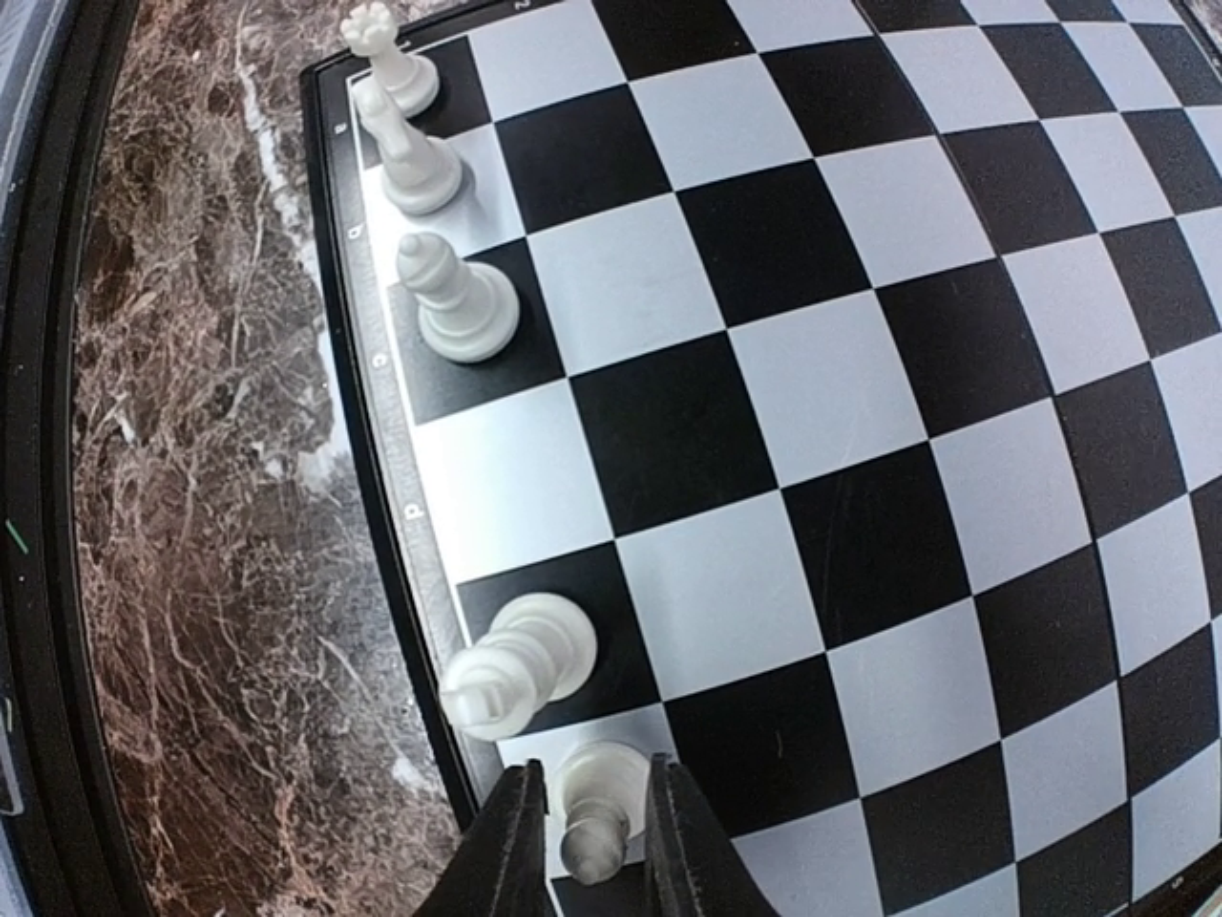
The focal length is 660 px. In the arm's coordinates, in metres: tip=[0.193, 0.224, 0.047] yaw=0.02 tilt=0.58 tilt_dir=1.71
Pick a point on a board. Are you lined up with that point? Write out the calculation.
Board: at (846, 411)
Where the gripper would land: (600, 776)
Error right in the picture: about 0.046 m
Error up in the picture: about 0.063 m
Picture right, in the arm's axes = (cos(yaw), sin(yaw)) = (cos(0.02), sin(0.02)) = (1.000, 0.020)
Picture up, in the arm's axes = (-sin(yaw), cos(yaw)) = (-0.020, 1.000)
Move = error right * picture right + error up * picture up = 0.046 * (1.000, 0.020) + 0.063 * (-0.020, 1.000) = (0.045, 0.064) m
Goal = tip + move = (0.193, 0.224) + (0.045, 0.064) = (0.238, 0.288) m
Distance to move = sqrt(0.045^2 + 0.064^2) = 0.078 m
Lined up (within 0.02 m)? 0.078 >= 0.02, so no
